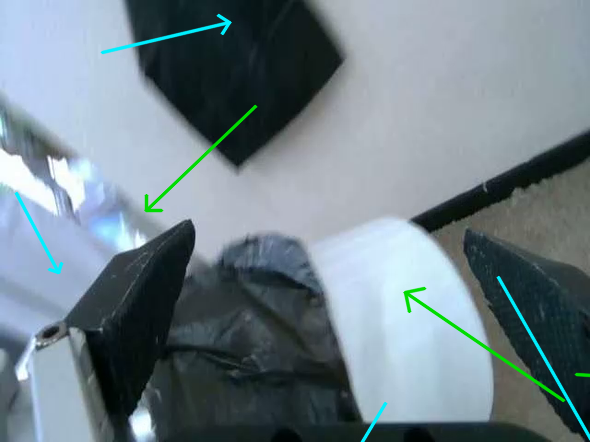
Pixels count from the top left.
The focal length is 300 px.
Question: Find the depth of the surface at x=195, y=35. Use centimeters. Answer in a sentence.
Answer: The range from the camera to the surface at x=195, y=35 is 50.2 cm.

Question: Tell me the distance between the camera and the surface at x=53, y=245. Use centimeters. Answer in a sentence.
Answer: The surface at x=53, y=245 is at a depth of 122.4 cm.

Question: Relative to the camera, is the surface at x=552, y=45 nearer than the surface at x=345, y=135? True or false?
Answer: true

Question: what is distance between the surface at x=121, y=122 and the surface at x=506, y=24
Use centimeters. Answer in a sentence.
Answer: The surface at x=121, y=122 and the surface at x=506, y=24 sit about 77.6 cm from each other.

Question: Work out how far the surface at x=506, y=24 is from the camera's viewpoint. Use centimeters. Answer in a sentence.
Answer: From the lens, the surface at x=506, y=24 is about 44.0 cm away.

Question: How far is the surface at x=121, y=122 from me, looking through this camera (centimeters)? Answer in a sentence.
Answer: Relative to the camera, the surface at x=121, y=122 sits at a depth of 71.1 cm.

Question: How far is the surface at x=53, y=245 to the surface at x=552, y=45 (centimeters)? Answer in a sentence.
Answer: Measured in 3D, the distance from the surface at x=53, y=245 to the surface at x=552, y=45 is 159.7 cm.

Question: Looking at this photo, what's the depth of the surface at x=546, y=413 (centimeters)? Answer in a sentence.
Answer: The distance from the camera to the surface at x=546, y=413 is 44.5 cm.

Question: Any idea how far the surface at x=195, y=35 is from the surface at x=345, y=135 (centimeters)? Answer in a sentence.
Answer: The distance of the surface at x=195, y=35 from the surface at x=345, y=135 is about 31.4 cm.

